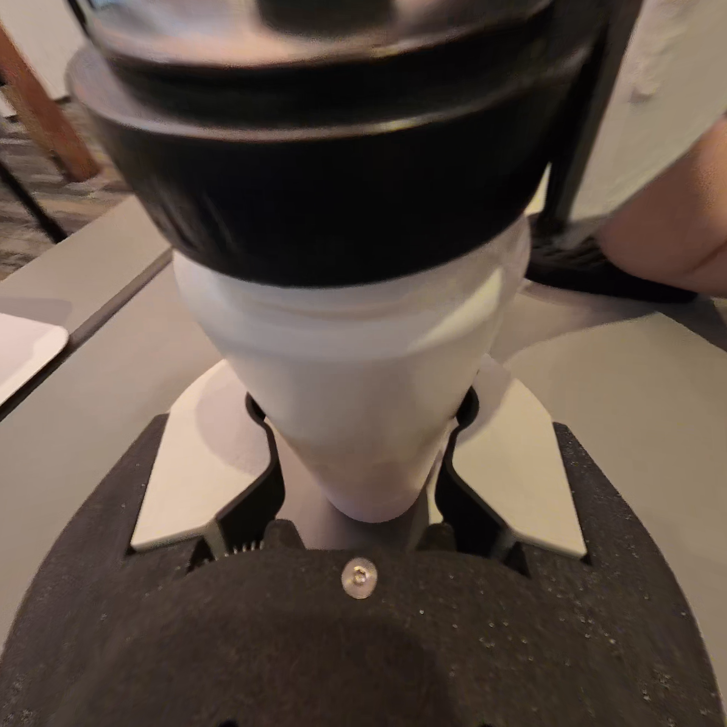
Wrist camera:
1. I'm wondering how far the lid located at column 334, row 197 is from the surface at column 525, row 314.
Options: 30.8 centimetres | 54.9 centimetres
30.8 centimetres
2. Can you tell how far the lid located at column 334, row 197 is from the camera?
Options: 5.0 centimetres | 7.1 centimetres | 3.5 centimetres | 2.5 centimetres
3.5 centimetres
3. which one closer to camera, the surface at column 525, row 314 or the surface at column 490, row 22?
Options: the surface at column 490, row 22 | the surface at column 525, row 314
the surface at column 490, row 22
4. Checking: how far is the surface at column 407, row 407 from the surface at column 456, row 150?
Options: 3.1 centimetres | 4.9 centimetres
4.9 centimetres
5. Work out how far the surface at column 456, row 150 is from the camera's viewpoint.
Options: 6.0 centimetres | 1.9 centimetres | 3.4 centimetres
3.4 centimetres
